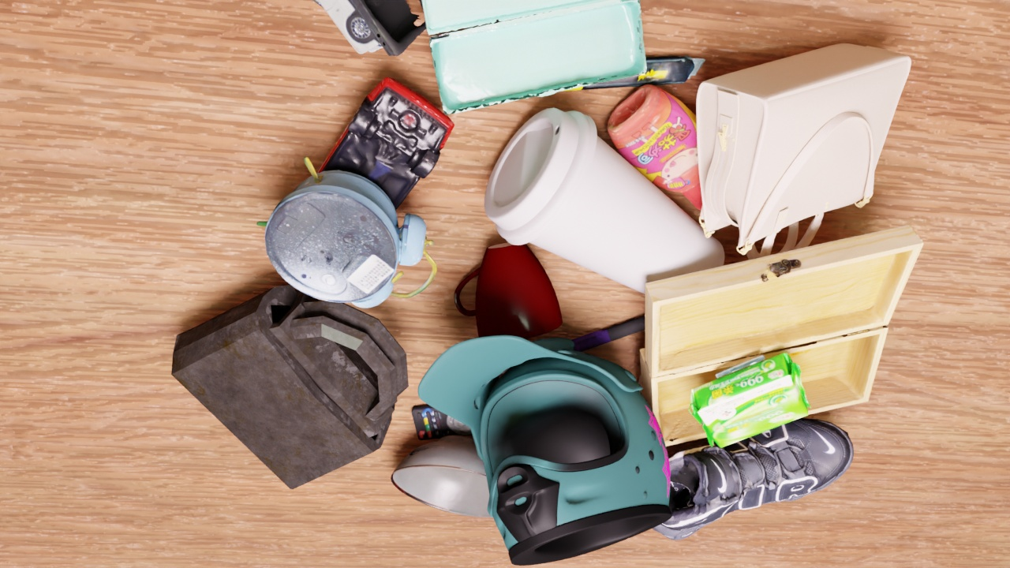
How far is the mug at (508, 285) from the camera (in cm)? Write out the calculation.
Edge pixels: (454, 297), (557, 298)
Physical span across the line of sight: about 10.5 cm
Apparent span = sqrt((557 - 454)^2 + (298 - 297)^2) = 103 px
Focal length: about 720 px
Depth = focal length * physical span / apparent span = 720 * 10.5 / 103 = 73.4 cm
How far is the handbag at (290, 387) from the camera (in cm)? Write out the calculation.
Edge pixels: (234, 306), (380, 446)
Physical span across the line of sight: about 20.6 cm
Apparent span = sqrt((380 - 234)^2 + (446 - 306)^2) = 202 px
Depth = focal length * physical span / apparent span = 720 * 20.6 / 202 = 73.4 cm
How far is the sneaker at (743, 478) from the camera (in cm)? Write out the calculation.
Edge pixels: (655, 527), (852, 460)
Physical span across the line of sight: about 23.1 cm
Apparent span = sqrt((852 - 655)^2 + (527 - 460)^2) = 208 px
Depth = focal length * physical span / apparent span = 720 * 23.1 / 208 = 80.0 cm
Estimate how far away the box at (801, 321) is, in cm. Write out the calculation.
Edge pixels: (640, 353), (901, 296)
Physical span across the line of sight: about 27.2 cm
Apparent span = sqrt((901 - 640)^2 + (353 - 296)^2) = 267 px
Depth = focal length * physical span / apparent span = 720 * 27.2 / 267 = 73.3 cm
